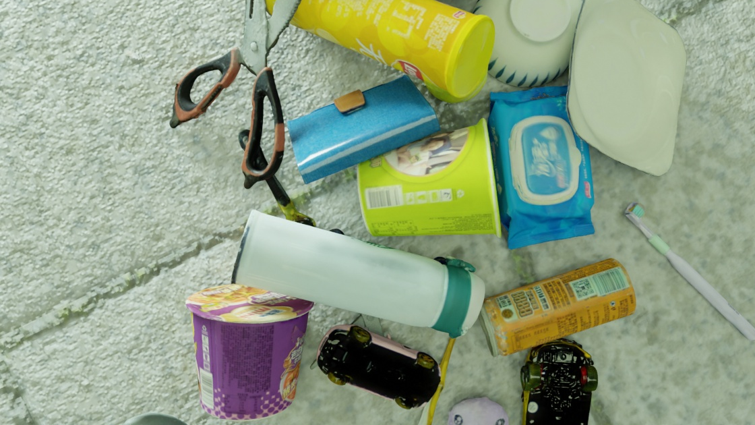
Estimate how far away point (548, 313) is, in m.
0.572
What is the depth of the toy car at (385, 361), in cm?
58.9
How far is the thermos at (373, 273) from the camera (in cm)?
56.4
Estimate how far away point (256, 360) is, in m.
0.514
